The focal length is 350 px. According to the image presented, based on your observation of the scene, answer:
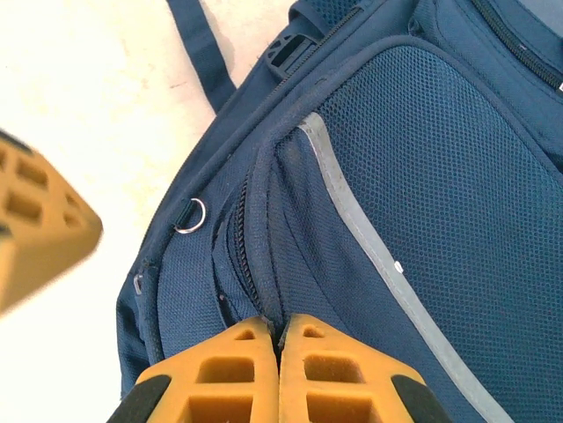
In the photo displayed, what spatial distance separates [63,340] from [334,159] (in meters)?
0.240

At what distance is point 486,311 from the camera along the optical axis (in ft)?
0.520

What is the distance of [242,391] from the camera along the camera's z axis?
0.059m

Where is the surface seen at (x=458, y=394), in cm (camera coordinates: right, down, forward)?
(8.1, 8.3, 15.4)

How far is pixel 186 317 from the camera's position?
0.392 ft

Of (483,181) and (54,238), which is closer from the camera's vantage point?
(54,238)

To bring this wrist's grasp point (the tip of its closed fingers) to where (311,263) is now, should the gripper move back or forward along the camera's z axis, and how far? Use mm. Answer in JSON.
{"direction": "forward", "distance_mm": 45}

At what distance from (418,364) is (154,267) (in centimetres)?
11.8

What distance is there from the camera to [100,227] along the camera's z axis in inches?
5.06

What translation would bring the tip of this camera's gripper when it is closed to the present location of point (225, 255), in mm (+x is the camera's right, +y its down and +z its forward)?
(-19, -19, 22)

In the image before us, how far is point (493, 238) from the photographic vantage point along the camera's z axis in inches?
6.46

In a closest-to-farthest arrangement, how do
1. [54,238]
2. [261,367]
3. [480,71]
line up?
[261,367] → [54,238] → [480,71]

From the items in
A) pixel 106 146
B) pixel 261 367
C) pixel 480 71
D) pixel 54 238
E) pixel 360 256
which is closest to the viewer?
pixel 261 367

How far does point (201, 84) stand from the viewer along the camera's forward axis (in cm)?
27.0

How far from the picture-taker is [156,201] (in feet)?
0.855

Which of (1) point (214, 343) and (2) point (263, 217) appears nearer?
(1) point (214, 343)

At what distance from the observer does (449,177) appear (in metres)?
0.161

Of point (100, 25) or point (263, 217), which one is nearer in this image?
point (263, 217)

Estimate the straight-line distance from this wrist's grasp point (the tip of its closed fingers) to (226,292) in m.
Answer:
0.029

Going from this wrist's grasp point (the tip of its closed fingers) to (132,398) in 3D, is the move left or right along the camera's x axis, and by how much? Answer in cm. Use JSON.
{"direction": "left", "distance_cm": 2.5}

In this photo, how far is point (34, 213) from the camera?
0.109m

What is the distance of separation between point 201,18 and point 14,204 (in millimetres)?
230

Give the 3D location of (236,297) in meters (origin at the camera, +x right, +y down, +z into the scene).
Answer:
(-0.014, 0.028, 0.112)

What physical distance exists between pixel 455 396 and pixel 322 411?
12.8cm

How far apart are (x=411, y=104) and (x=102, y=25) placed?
27.1cm

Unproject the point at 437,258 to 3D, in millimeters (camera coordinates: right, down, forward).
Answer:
(71, 22, 154)
